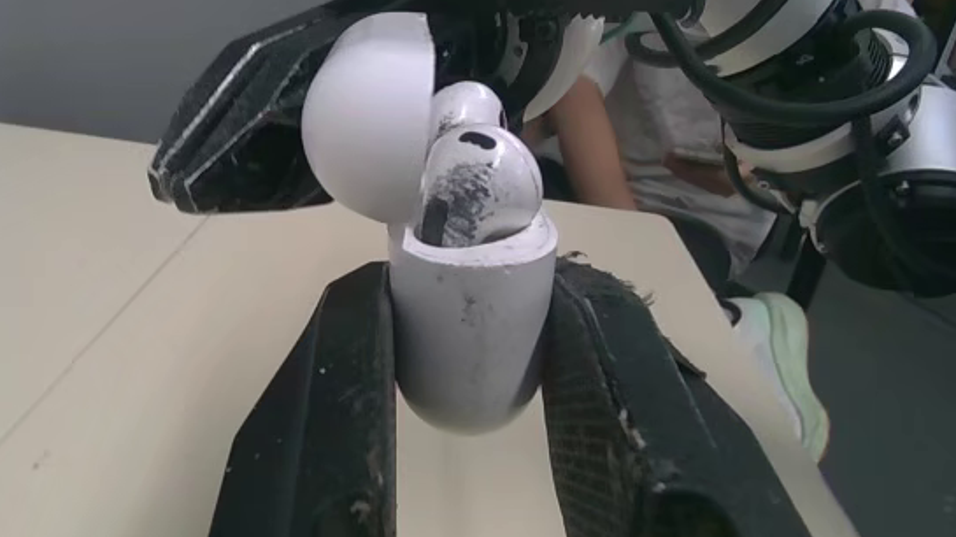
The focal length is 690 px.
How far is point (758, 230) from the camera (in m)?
0.915
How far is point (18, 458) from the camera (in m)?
0.290
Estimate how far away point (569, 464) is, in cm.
7.4
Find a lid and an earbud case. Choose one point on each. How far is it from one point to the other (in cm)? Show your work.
Lid: at (365, 118), depth ≈ 8.1 cm
Earbud case: at (465, 360), depth ≈ 8.1 cm
Offset across the image ≈ 3.1 cm
Depth offset = 8.1 − 8.1 = 0.0 cm
Total distance = √(offset across the image² + depth offset²) = √(3.1² + 0.0²) = 3.1 cm
